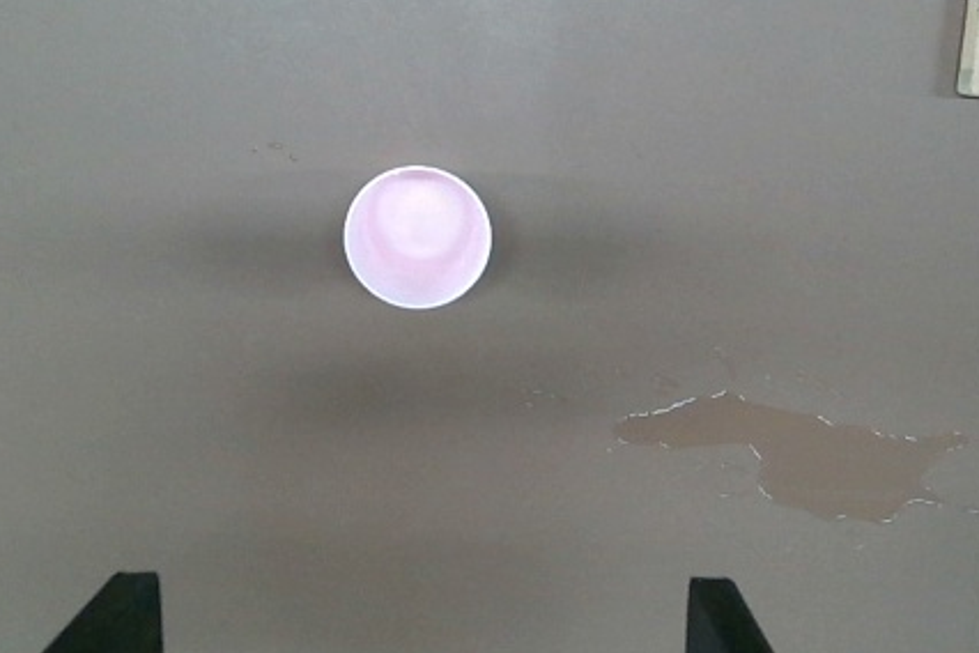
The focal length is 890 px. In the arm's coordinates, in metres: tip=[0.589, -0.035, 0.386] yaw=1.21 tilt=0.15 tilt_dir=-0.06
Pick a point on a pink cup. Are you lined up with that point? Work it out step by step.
Pink cup: pixel (419, 233)
Spot straight below the gripper: (437, 218)
Error right in the picture ≈ -0.011 m
Error up in the picture ≈ -0.010 m
Picture right, in the arm's axes = (cos(yaw), sin(yaw)) = (cos(1.21), sin(1.21)) = (0.353, 0.936)
Picture up, in the arm's axes = (-sin(yaw), cos(yaw)) = (-0.936, 0.353)
Move = error right × picture right + error up × picture up = -0.011 × (0.353, 0.936) + (-0.010) × (-0.936, 0.353) = (0.005, -0.014) m
Goal = tip + move = (0.589, -0.035) + (0.005, -0.014) = (0.594, -0.049) m
Distance to move = √(0.005² + (-0.014)²) = 0.015 m
Lined up (within 0.02 m)? 0.015 < 0.02, so yes
